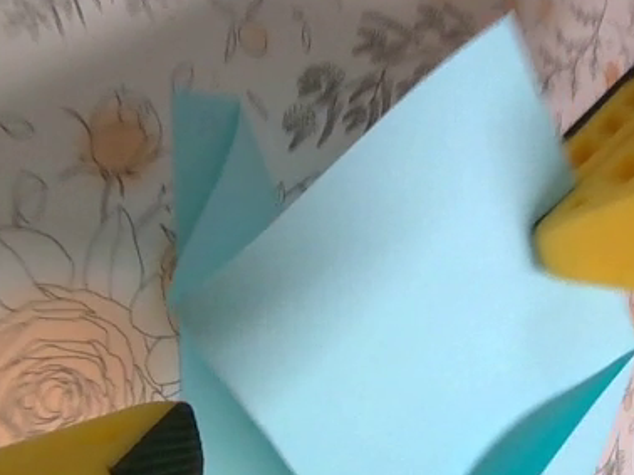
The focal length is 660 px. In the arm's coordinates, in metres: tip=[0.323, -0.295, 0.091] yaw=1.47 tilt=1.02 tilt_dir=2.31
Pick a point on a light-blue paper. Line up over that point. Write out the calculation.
Light-blue paper: at (403, 391)
Spot straight below the gripper: (243, 411)
Offset right in the picture ≈ 0.038 m
Offset up in the picture ≈ 0.002 m
Picture right, in the arm's axes = (cos(yaw), sin(yaw)) = (cos(1.47), sin(1.47)) = (0.101, 0.995)
Picture up, in the arm's axes = (-sin(yaw), cos(yaw)) = (-0.995, 0.101)
Move = offset right * picture right + offset up * picture up = 0.038 * (0.101, 0.995) + 0.002 * (-0.995, 0.101) = (0.002, 0.038) m
New position = tip + move = (0.323, -0.295) + (0.002, 0.038) = (0.325, -0.257) m
Distance to move = sqrt(0.002^2 + 0.038^2) = 0.038 m
Already lined up (within 0.02 m)? 0.038 >= 0.02, so no
